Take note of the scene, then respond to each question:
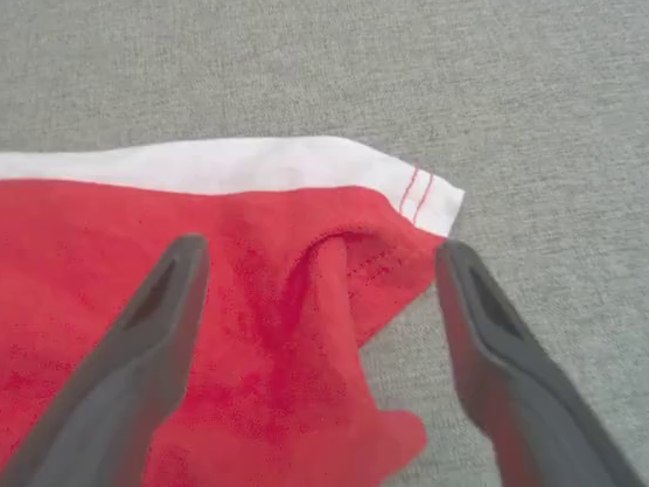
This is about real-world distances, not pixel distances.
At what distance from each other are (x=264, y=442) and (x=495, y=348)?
0.068 m

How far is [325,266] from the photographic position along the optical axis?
148 millimetres

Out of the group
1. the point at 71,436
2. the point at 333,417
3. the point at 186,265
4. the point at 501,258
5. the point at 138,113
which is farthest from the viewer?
the point at 138,113

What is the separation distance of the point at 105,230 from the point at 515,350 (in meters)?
0.120

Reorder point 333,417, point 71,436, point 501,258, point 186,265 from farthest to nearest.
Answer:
point 501,258
point 333,417
point 186,265
point 71,436

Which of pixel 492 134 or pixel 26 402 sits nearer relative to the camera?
pixel 26 402

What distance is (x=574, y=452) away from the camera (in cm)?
7.0

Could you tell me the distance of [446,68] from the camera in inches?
7.50

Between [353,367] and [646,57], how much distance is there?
14.5 cm

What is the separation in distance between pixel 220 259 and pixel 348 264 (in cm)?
3.5

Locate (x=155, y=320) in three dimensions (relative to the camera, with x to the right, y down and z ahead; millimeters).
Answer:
(-25, 11, 86)

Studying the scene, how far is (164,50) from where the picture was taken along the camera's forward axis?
0.202 m

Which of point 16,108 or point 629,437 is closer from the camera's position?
point 629,437

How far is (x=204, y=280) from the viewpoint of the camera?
10.3cm

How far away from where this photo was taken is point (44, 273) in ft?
0.527

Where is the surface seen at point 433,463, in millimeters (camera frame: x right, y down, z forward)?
(26, 51, 140)

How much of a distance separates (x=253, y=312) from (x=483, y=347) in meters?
0.078

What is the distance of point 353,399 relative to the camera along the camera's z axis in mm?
131

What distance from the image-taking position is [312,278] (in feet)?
0.485

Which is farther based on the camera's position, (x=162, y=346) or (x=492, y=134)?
(x=492, y=134)

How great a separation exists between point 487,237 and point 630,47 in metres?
0.092

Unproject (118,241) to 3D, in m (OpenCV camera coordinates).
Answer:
(-0.058, -0.001, 0.162)

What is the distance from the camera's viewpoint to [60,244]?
162 mm
